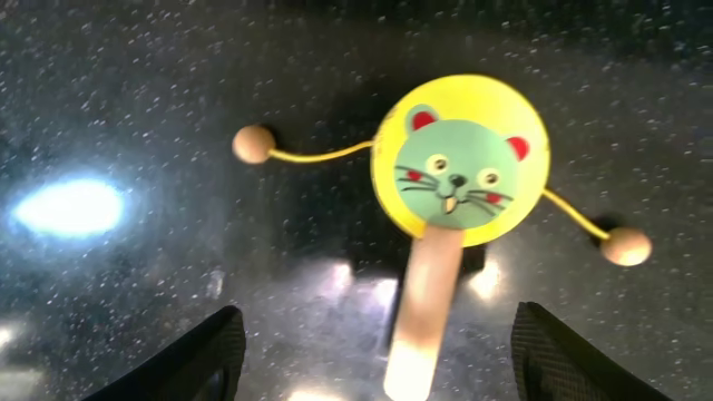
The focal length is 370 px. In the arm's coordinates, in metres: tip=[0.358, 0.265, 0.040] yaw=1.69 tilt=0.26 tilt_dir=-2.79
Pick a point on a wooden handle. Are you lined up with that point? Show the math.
Wooden handle: pixel (429, 324)
Spot straight below the gripper: (361, 273)
Error right in the picture ≈ 0.022 m
Error up in the picture ≈ -0.008 m
Picture right, in the arm's axes = (cos(yaw), sin(yaw)) = (cos(1.69), sin(1.69)) = (-0.119, 0.993)
Picture up, in the arm's axes = (-sin(yaw), cos(yaw)) = (-0.993, -0.119)
Move = error right * picture right + error up * picture up = 0.022 * (-0.119, 0.993) + (-0.008) * (-0.993, -0.119) = (0.005, 0.023) m
Target = tip + move = (0.358, 0.265) + (0.005, 0.023) = (0.363, 0.288) m
Length of the move = sqrt(0.005^2 + 0.023^2) = 0.024 m
Lined up (within 0.02 m)? 0.024 >= 0.02, so no
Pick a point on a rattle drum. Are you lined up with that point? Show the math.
Rattle drum: pixel (459, 167)
Spot straight below the gripper: (361, 273)
Error right in the picture ≈ 0.027 m
Error up in the picture ≈ 0.040 m
Picture right, in the arm's axes = (cos(yaw), sin(yaw)) = (cos(1.69), sin(1.69)) = (-0.119, 0.993)
Picture up, in the arm's axes = (-sin(yaw), cos(yaw)) = (-0.993, -0.119)
Move = error right * picture right + error up * picture up = 0.027 * (-0.119, 0.993) + 0.040 * (-0.993, -0.119) = (-0.043, 0.022) m
Target = tip + move = (0.358, 0.265) + (-0.043, 0.022) = (0.315, 0.287) m
Length of the move = sqrt((-0.043)^2 + 0.022^2) = 0.048 m
Lined up (within 0.02 m)? 0.048 >= 0.02, so no
